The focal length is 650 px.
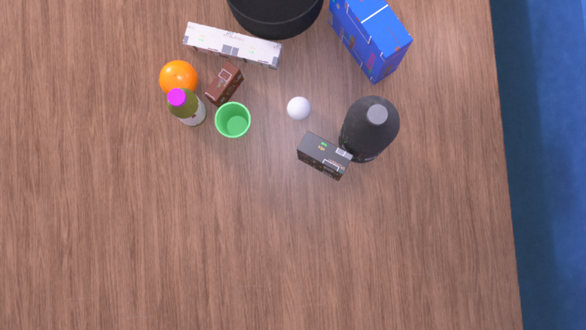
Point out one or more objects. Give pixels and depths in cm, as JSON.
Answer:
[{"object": "bottle", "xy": [186, 107], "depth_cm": 115.0}, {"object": "box", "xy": [224, 84], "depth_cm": 120.5}, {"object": "ball", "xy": [299, 109], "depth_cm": 123.9}]

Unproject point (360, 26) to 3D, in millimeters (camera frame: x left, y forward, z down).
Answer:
(-113, 1094, -231)

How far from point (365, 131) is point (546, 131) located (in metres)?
0.482

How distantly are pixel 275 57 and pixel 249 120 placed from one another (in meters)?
0.146

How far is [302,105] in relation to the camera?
1.240 m

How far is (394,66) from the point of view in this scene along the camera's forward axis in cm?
122.7

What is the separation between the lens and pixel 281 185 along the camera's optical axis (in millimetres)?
1273

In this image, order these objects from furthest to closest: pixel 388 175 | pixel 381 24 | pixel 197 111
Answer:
pixel 388 175 → pixel 197 111 → pixel 381 24

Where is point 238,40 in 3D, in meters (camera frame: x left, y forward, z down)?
(0.106, 1.264, -0.239)

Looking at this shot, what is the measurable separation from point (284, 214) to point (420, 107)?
1.108 feet

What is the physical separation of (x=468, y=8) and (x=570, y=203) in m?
0.424

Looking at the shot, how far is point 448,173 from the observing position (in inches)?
49.88

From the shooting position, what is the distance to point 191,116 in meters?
1.191

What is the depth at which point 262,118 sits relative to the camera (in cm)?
128.5

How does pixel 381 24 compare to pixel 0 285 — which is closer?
pixel 381 24

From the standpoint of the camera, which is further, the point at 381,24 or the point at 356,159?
the point at 356,159

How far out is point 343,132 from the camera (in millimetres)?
1102

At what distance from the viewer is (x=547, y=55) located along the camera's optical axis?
1255 millimetres
